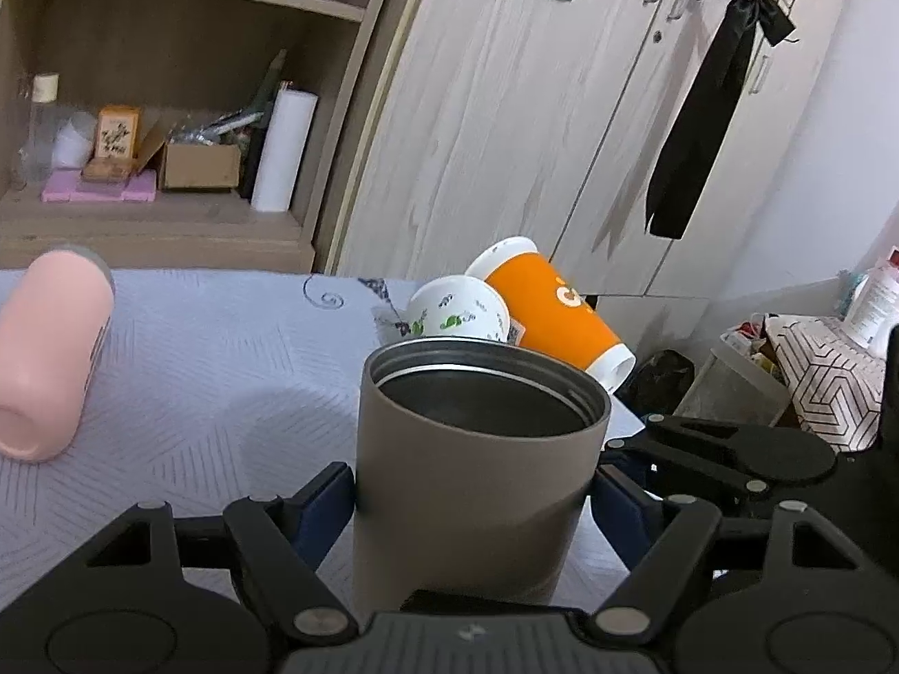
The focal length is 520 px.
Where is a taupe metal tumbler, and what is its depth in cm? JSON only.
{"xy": [469, 472], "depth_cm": 11.3}
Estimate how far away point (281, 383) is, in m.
0.285
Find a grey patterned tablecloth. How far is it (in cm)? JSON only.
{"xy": [201, 368], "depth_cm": 26.6}
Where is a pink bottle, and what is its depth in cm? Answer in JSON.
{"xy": [43, 361], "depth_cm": 15.8}
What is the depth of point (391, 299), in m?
0.415
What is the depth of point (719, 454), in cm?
17.4
